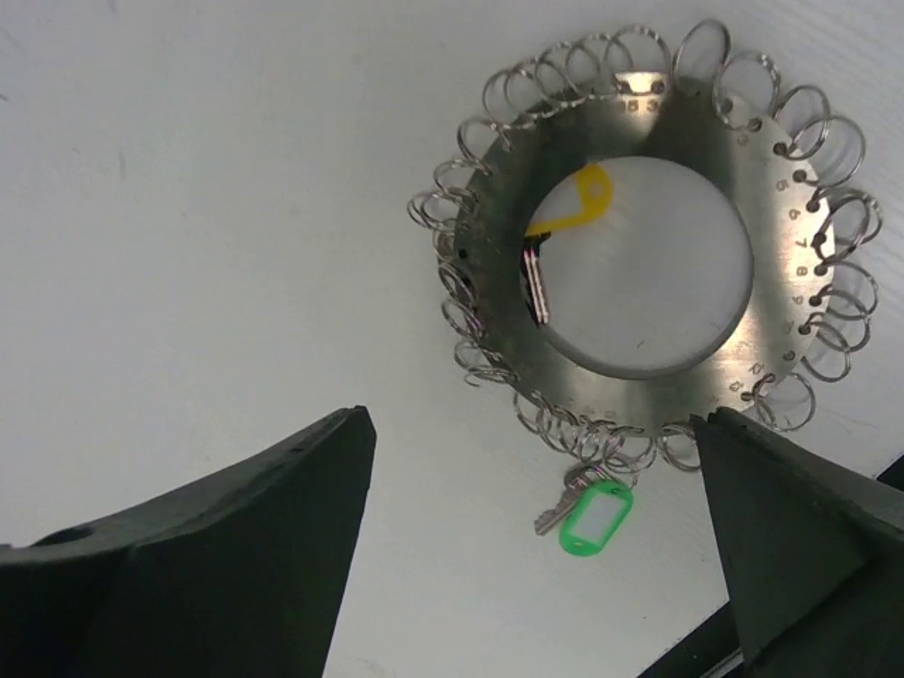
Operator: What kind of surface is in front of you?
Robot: A plain, whitish flat surface
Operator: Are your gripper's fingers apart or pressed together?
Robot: The gripper's fingers are apart.
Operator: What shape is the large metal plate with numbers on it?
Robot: A flat round ring
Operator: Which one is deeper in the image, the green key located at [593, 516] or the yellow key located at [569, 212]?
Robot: The green key.
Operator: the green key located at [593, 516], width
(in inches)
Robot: Approx. 0.9 inches.
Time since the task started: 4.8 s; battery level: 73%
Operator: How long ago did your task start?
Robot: 4.8 s ago
